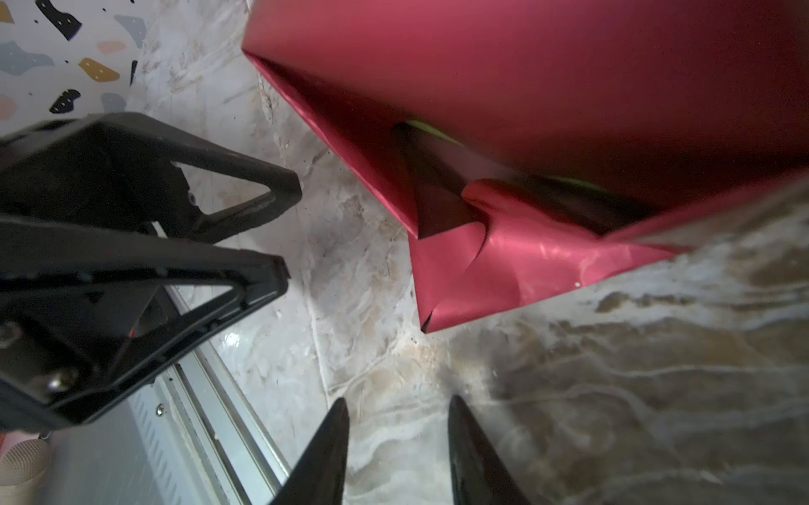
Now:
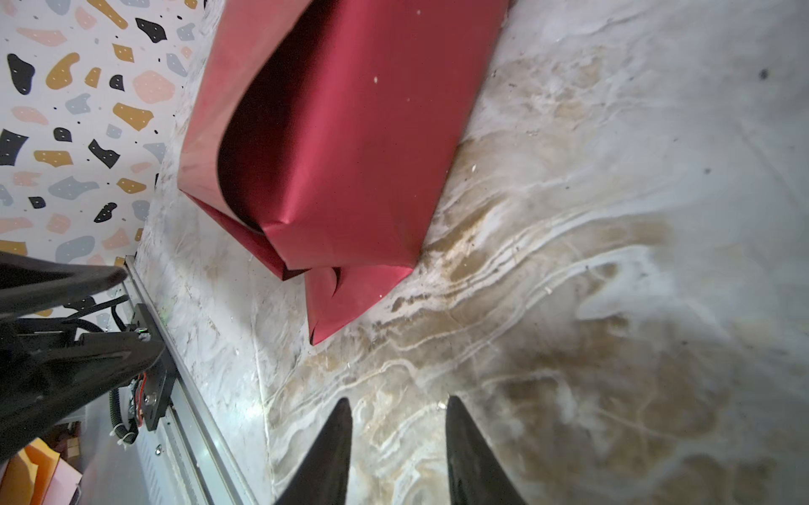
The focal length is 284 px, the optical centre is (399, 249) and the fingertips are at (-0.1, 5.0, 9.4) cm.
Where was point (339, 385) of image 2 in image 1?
[473, 397]
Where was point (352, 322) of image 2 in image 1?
[506, 314]
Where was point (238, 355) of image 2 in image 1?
[281, 319]
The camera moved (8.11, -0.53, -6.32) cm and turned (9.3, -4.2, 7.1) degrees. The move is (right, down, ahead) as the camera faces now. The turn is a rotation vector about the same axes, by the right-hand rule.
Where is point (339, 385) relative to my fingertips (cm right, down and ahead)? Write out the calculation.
Same point in image 1: (473, 397)
Lens distortion: small
Corrected for the turn = (473, 397) rotated by (-9.3, 4.2, -7.1) degrees = (528, 453)
Disparity in x = 528 - 339 = 189 px
Pixels from centre = 528 - 399 = 129 px
Depth = (focal length * move right - pixels from centre * move ahead) / disparity = (284 * 8.11 - 129 * (-6.32)) / 189 = (2303.24 - (-815.28)) / 189 = 3118.52 / 189 = 16.5 cm
Right of the camera ≈ -3.5 cm
Down from the camera ≈ 7.4 cm
From the fingertips = (right, down, depth) - fingertips = (-3.5, 7.4, 16.5) - (-0.1, 5.0, 9.4) = (-3.4, 2.4, 7.1) cm
Between the fingers? no
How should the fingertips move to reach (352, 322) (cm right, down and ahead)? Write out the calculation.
Same point in image 1: (506, 314)
Lens distortion: small
Corrected for the turn = (506, 314) rotated by (-9.3, 4.2, -7.1) degrees = (547, 351)
Disparity in x = 547 - 352 = 195 px
Pixels from centre = 547 - 399 = 148 px
Depth = (focal length * move right - pixels from centre * move ahead) / disparity = (284 * 8.11 - 148 * (-6.32)) / 195 = (2303.24 - (-935.36)) / 195 = 3238.6 / 195 = 16.6 cm
Right of the camera ≈ -2.7 cm
Down from the camera ≈ 4.0 cm
From the fingertips = (right, down, depth) - fingertips = (-2.7, 4.0, 16.6) - (-0.1, 5.0, 9.4) = (-2.6, -1.0, 7.2) cm
Between the fingers? no
